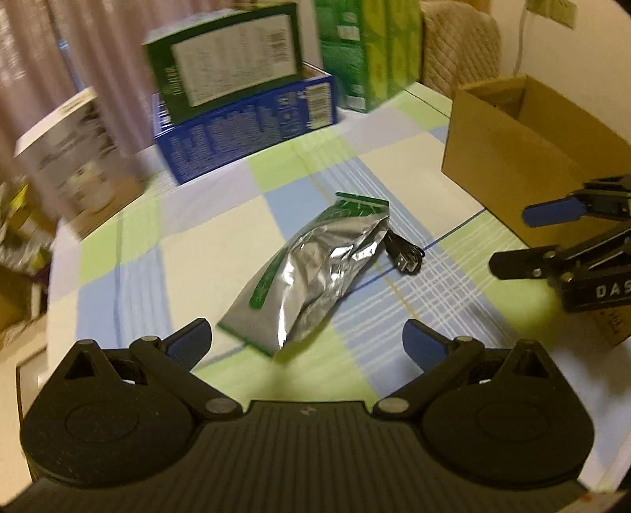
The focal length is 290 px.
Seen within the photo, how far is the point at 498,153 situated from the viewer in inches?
10.28

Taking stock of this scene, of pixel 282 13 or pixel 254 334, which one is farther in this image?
pixel 282 13

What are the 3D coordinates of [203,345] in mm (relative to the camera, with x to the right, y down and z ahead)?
(-49, 44, 128)

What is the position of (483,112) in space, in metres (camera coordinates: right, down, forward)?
(0.188, -0.149, 0.251)

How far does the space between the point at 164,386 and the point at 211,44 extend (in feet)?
1.211

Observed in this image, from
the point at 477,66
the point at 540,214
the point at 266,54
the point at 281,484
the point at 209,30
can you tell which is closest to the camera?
the point at 281,484

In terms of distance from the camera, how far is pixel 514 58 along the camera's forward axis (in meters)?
0.620

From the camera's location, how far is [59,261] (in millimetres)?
341

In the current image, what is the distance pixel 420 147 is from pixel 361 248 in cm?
23.2

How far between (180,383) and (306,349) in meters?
0.191

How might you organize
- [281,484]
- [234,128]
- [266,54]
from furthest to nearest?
1. [234,128]
2. [266,54]
3. [281,484]

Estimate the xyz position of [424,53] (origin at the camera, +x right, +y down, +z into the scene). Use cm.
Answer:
(27.8, -47.4, 55.2)

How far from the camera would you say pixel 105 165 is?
333mm

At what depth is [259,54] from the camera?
1.055 feet

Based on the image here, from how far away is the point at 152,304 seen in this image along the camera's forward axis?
28.9 cm

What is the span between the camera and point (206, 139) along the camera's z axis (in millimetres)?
375

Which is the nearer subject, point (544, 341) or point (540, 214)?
point (540, 214)

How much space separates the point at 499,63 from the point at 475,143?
75.4 centimetres

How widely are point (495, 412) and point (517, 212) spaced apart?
0.310 metres

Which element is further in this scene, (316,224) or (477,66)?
(477,66)

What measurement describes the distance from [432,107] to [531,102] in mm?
199

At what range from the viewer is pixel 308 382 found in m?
0.231

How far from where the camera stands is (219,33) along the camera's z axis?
27.6 centimetres
